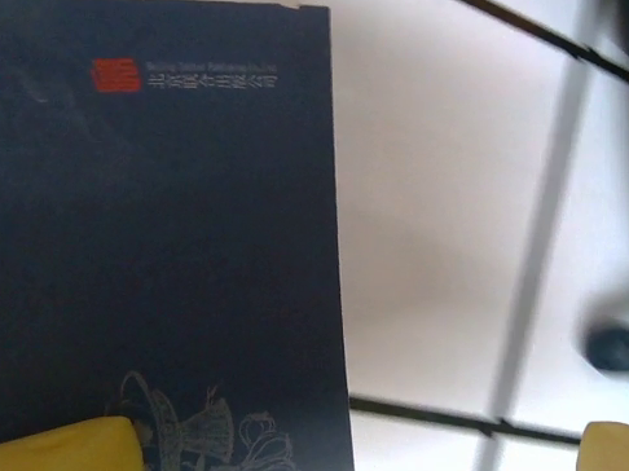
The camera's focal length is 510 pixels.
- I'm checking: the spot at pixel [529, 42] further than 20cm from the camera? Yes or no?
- No
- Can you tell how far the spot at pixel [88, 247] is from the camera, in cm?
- Around 8.9cm
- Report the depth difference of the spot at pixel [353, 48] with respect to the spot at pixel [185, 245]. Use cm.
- Around 2.2cm
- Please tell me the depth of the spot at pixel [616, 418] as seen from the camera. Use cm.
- Around 13.1cm
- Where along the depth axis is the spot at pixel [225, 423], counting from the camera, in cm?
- Around 9.3cm
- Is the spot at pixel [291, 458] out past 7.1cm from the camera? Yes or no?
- Yes
